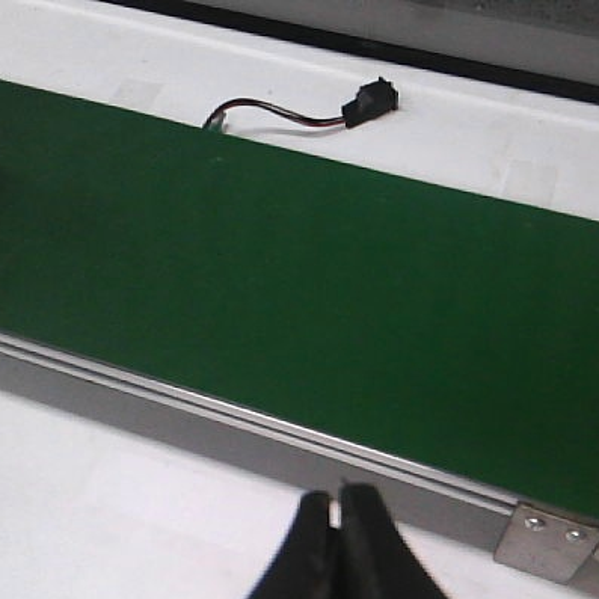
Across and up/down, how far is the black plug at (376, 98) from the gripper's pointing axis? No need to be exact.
2 centimetres to the right, 5 centimetres up

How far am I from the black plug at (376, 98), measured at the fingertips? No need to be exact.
43 centimetres

